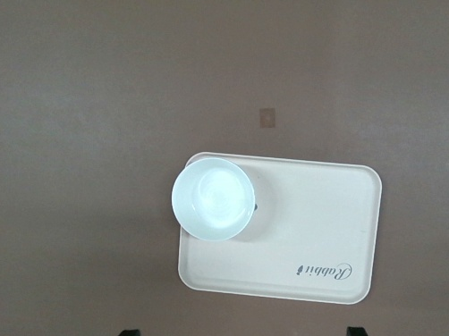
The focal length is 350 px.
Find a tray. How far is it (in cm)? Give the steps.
Position in the image: (305, 247)
Opposite edges: (272, 297), (286, 159)
Size in the image = √((286 − 272)² + (297 − 159)²) = 139 px
Physical size ≈ 22.1 cm
Distance from the camera = focal length × physical size ÷ size in the image = 350 × 22.1 ÷ 139 = 55.6 cm
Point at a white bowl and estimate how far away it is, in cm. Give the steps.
Position in the image: (214, 193)
Opposite edges: (172, 199), (254, 199)
Size in the image = 254 − 172 = 82 px
Physical size ≈ 11.7 cm
Distance from the camera = focal length × physical size ÷ size in the image = 350 × 11.7 ÷ 82 = 49.9 cm
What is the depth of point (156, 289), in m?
0.565
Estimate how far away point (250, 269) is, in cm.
55.6
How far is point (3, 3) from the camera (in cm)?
53.3
